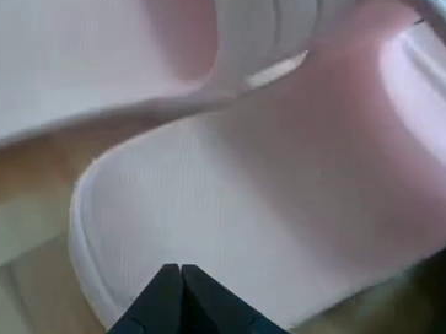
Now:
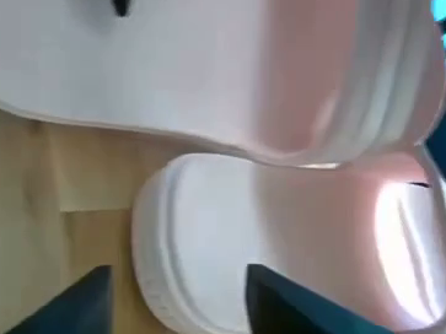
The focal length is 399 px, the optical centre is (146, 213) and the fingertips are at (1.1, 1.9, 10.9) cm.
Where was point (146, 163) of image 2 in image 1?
[78, 165]
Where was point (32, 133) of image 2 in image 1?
out of view
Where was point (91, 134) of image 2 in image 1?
[1, 158]
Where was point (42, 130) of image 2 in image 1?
out of view
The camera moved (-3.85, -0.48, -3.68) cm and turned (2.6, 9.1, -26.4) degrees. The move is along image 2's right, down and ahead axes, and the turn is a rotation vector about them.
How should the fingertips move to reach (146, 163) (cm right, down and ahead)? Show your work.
In image 1: (78, 165)
Lens distortion: small
Corrected for the turn = (78, 165) rotated by (-2.6, -9.1, 26.4) degrees = (39, 141)
Disparity in x = 39 - 146 = -107 px
Pixels from centre = 39 - 146 = -107 px
Depth = (focal length × move right - pixels from centre × move ahead) / disparity = (399 × (-3.85) - (-107) × (-3.68)) / (-107) = (-1536.15 - 393.76) / (-107) = -1929.91 / (-107) = 18.0 cm
Right of the camera = (x - centre x) × depth / focal length = (146 - 146) × 18.0 / 399 = 0.0 cm
Down from the camera = (y - centre y) × depth / focal length = (163 - 213) × 18.0 / 399 = -2.3 cm
From the fingertips = (right, down, depth) - fingertips = (0.0, -2.3, 18.0) - (1.1, 1.9, 10.9) = (-1.1, -4.2, 7.1) cm
Is that point where the fingertips would close? no
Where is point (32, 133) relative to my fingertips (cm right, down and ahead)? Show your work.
In image 1: out of view, so can't triangulate
Depth by eye ≈ 16.0 cm
Right of the camera = (x - centre x) × depth / focal length = (32 - 146) × 16.0 / 399 = -4.6 cm
Down from the camera = (y - centre y) × depth / focal length = (133 - 213) × 16.0 / 399 = -3.2 cm
From the fingertips = (right, down, depth) - fingertips = (-4.6, -3.2, 16.0) - (1.1, 1.9, 10.9) = (-5.7, -5.1, 5.1) cm
Is that point where the fingertips would close? no
